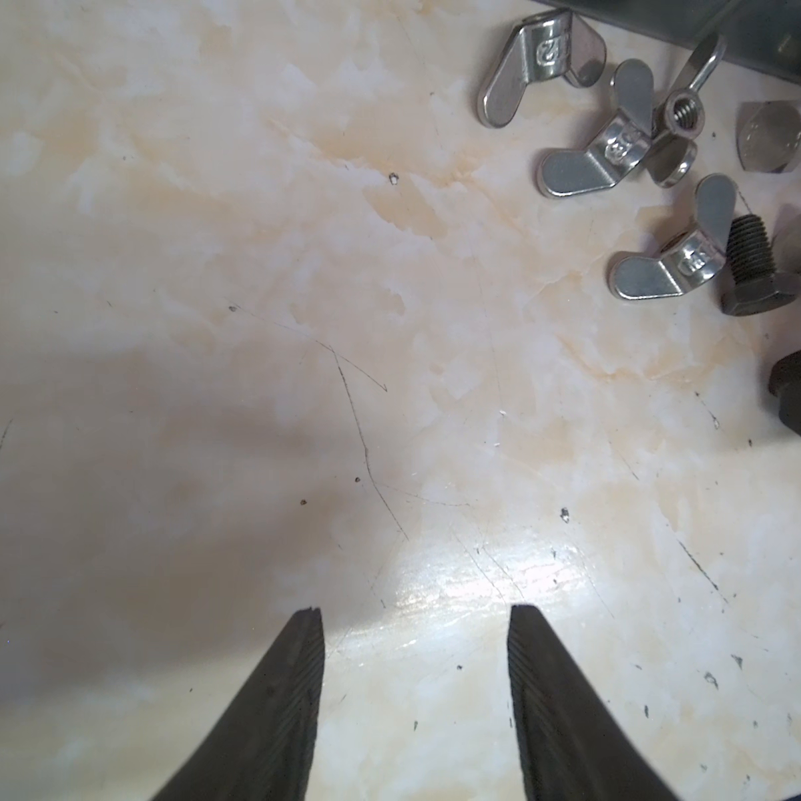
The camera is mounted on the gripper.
Prompt: In a straight line, how far is the black hex bolt seen at (762, 290) from the fingertips, in mm?
Response: about 171 mm

